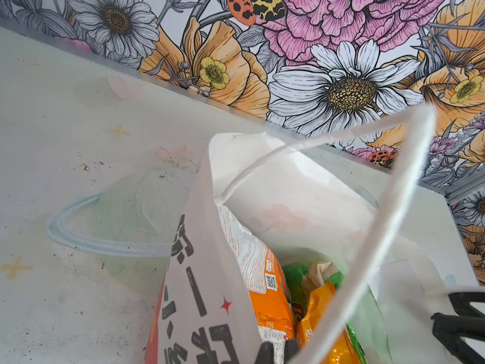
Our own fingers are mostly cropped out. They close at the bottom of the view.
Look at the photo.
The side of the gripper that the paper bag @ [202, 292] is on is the left.
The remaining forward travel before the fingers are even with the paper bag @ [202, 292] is three centimetres.
